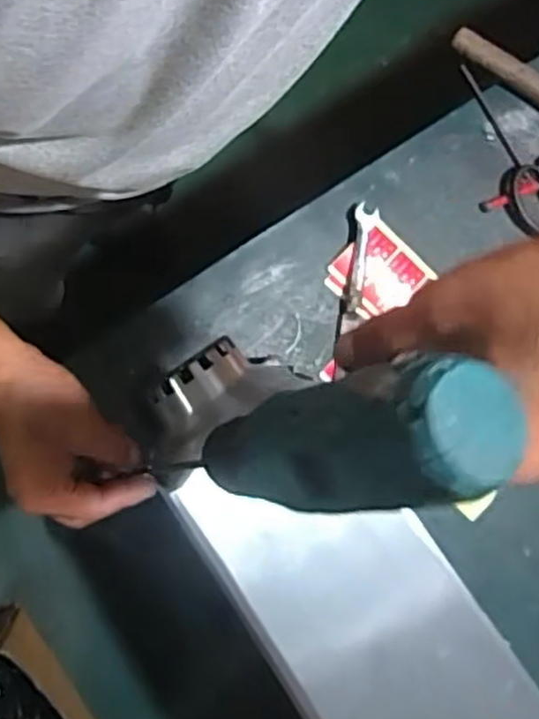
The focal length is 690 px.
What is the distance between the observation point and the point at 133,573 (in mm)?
695

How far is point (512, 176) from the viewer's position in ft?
2.58

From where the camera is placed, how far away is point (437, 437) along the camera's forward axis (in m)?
0.25

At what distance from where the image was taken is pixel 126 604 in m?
0.69

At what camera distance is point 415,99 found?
155.2 cm

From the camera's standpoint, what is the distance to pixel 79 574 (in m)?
0.67

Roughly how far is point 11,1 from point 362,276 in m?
0.58

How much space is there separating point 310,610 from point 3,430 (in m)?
0.23

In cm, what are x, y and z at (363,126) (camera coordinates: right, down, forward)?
(20.9, -53.2, 154.7)

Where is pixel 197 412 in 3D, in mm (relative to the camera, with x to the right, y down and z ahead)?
(-58, 34, 543)

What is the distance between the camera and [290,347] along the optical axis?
725 mm

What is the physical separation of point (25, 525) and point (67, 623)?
9.1 centimetres

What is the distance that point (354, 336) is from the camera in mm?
340

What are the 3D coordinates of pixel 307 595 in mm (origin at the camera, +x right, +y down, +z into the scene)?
(16, 143, 519)

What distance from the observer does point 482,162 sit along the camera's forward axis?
783 millimetres
